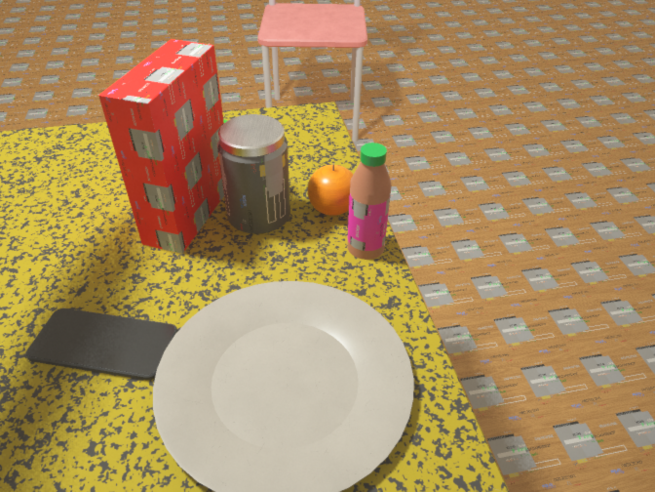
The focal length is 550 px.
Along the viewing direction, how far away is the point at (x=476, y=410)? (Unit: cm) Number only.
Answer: 147.6
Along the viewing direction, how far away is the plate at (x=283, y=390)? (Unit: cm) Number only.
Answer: 55.7
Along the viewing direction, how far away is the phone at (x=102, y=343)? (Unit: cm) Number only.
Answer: 59.3
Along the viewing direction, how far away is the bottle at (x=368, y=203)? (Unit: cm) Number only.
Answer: 64.6
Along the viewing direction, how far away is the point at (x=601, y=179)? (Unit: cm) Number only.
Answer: 227.9
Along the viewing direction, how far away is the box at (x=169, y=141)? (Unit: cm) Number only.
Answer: 62.1
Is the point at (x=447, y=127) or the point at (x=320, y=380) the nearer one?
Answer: point at (x=320, y=380)
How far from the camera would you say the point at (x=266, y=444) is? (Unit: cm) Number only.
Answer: 51.4
